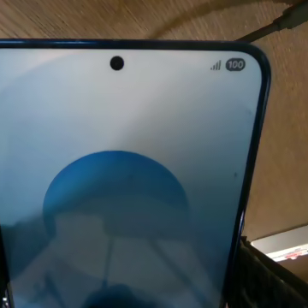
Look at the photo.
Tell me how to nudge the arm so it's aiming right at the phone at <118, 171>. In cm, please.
0.0 to the left, then 3.3 up
